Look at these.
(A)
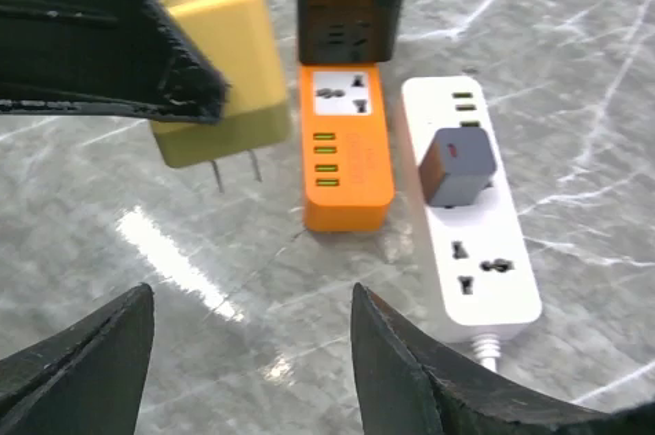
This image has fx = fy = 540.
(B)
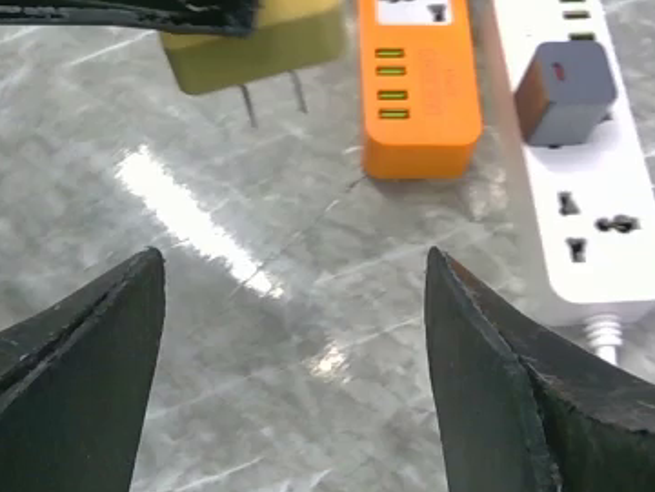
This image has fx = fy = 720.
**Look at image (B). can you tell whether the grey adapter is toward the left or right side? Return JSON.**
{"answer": "right"}

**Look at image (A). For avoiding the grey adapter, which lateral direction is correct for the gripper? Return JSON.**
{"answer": "left"}

